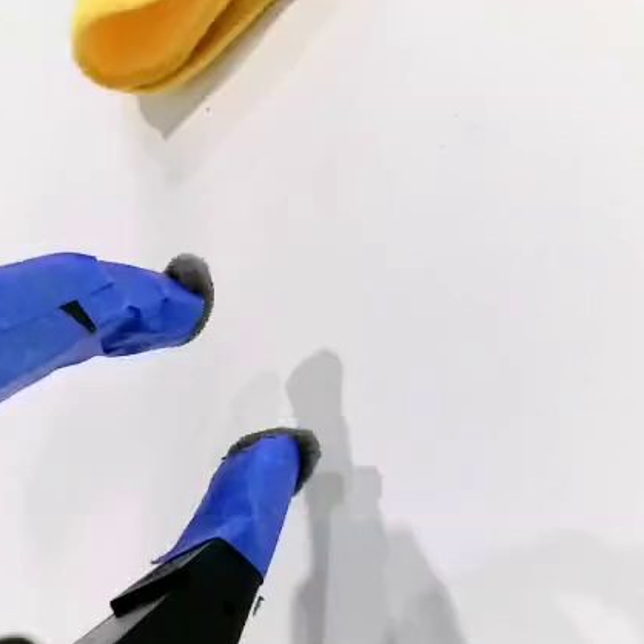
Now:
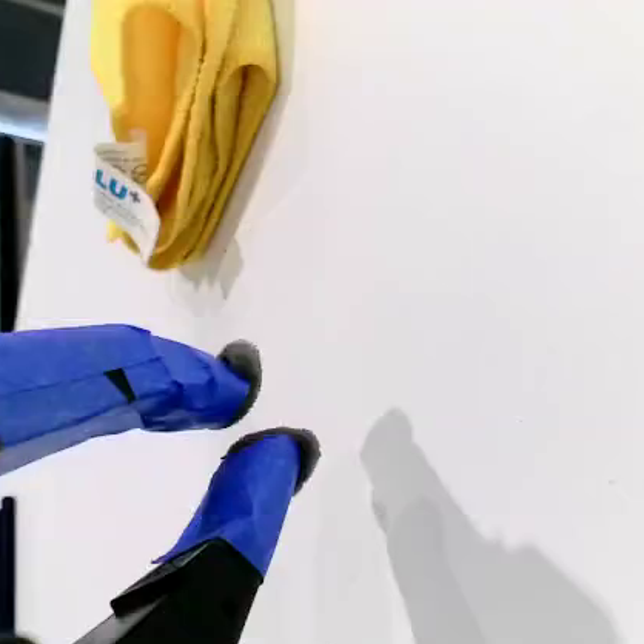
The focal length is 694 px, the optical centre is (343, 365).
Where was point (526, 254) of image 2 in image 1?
[623, 311]
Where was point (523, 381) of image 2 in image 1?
[578, 434]
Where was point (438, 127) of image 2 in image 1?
[562, 123]
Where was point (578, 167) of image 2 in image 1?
out of view
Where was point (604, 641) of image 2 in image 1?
out of view
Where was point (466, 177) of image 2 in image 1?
[579, 196]
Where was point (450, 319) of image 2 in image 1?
[514, 338]
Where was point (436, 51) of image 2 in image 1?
[586, 32]
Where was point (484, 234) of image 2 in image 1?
[581, 268]
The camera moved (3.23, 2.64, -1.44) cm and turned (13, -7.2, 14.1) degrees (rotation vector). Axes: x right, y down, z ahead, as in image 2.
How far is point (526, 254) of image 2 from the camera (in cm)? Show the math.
Match in image 1: (623, 311)
Lens distortion: small
Without the rotation = (623, 311) rotated by (-13, 7.2, -14.1) degrees = (725, 387)
Disparity in x = 725 − 526 = 199 px
Pixels from centre = 725 − 343 = 382 px
Depth = (focal length × move right − pixels from centre × move ahead) ÷ disparity = (694 × 3.23 − 382 × (-1.44)) ÷ 199 = (2241.62 − (-550.08)) ÷ 199 = 2791.7 ÷ 199 = 14.0 cm
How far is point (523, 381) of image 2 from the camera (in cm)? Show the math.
Match in image 1: (578, 434)
Lens distortion: small
Without the rotation = (578, 434) rotated by (-13, 7.2, -14.1) degrees = (723, 528)
Disparity in x = 723 − 523 = 200 px
Pixels from centre = 723 − 343 = 380 px
Depth = (focal length × move right − pixels from centre × move ahead) ÷ disparity = (694 × 3.23 − 380 × (-1.44)) ÷ 200 = (2241.62 − (-547.2)) ÷ 200 = 2788.82 ÷ 200 = 13.9 cm
